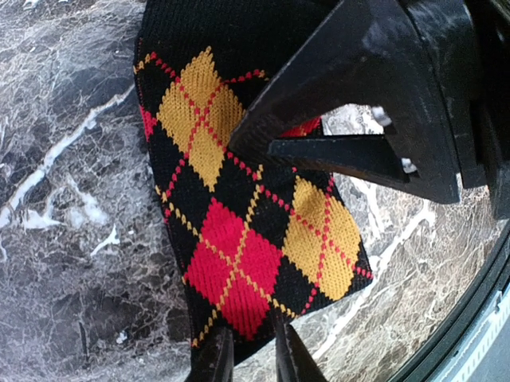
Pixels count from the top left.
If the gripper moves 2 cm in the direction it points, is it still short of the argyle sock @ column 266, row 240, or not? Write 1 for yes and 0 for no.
1
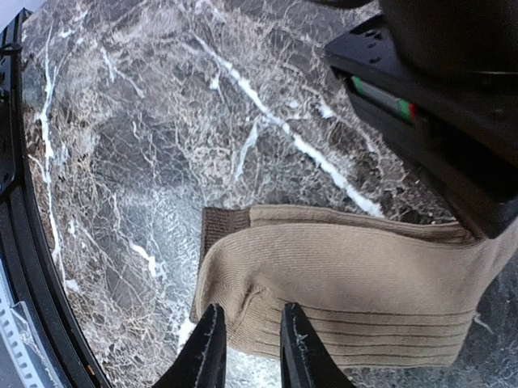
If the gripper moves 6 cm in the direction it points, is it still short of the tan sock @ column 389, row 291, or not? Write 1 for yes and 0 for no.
0
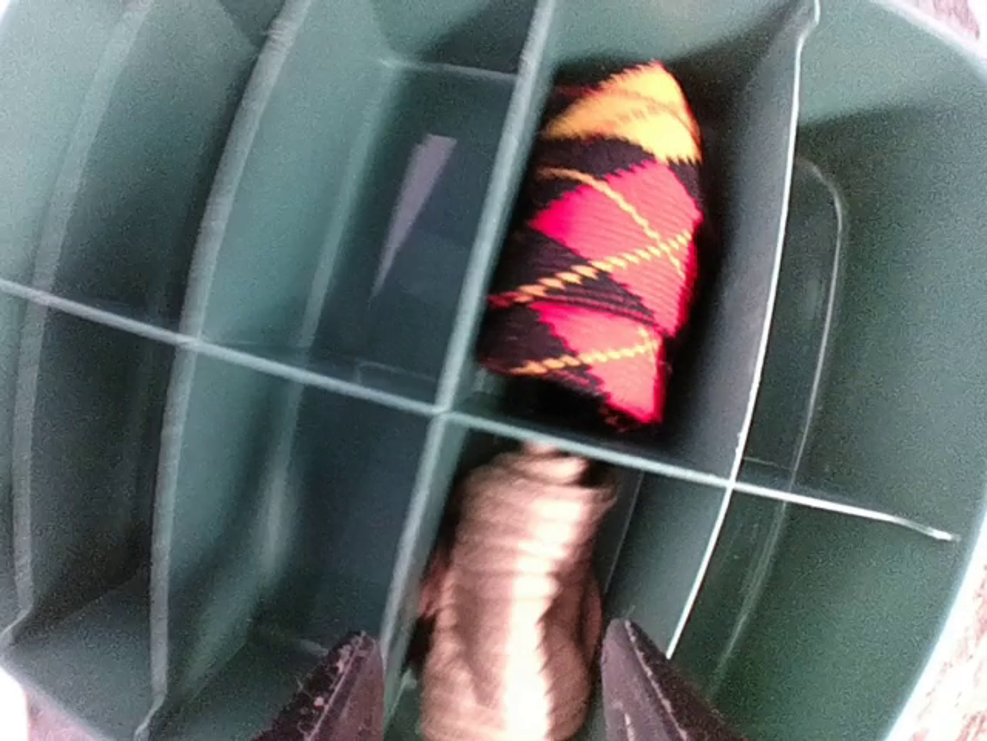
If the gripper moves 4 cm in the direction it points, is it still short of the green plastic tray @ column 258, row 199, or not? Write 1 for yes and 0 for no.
1
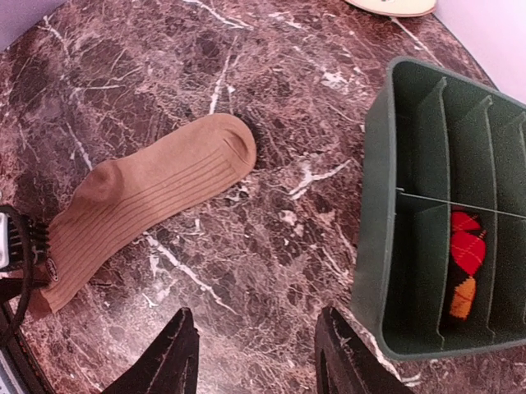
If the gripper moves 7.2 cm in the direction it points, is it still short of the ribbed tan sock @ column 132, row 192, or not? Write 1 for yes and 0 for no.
1
